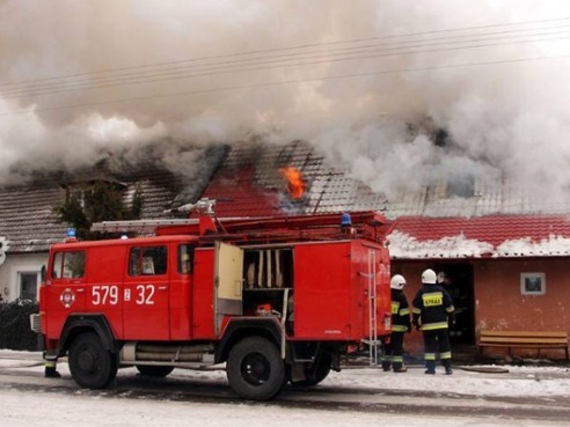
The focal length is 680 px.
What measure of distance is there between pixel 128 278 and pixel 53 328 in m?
1.54

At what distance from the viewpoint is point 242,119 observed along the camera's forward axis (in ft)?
60.5

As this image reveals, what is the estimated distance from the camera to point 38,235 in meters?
19.2

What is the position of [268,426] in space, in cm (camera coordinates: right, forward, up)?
(-17, 706, -221)

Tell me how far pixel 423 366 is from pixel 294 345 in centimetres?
450

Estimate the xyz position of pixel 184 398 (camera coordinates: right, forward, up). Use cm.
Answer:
(-134, 912, -248)

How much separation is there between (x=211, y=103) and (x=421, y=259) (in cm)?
766

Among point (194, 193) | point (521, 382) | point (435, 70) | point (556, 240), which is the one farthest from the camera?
point (194, 193)

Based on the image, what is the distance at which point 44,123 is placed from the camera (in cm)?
1949

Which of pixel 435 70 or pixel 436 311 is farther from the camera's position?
pixel 435 70

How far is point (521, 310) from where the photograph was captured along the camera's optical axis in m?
13.5

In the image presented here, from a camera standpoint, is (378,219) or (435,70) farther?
(435,70)

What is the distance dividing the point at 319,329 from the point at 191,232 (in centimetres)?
248

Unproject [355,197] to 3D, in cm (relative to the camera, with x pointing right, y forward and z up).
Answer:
(168, 1630, 39)

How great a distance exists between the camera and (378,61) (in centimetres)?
1635

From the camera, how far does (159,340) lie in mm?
9485

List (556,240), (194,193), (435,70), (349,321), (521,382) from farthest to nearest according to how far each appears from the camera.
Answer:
(194,193) → (435,70) → (556,240) → (521,382) → (349,321)

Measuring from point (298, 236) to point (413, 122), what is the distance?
875 cm

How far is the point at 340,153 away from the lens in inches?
668

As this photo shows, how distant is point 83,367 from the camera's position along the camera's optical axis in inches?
391

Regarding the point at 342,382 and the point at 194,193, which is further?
the point at 194,193

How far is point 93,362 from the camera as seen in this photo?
388 inches

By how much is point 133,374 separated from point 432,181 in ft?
26.3
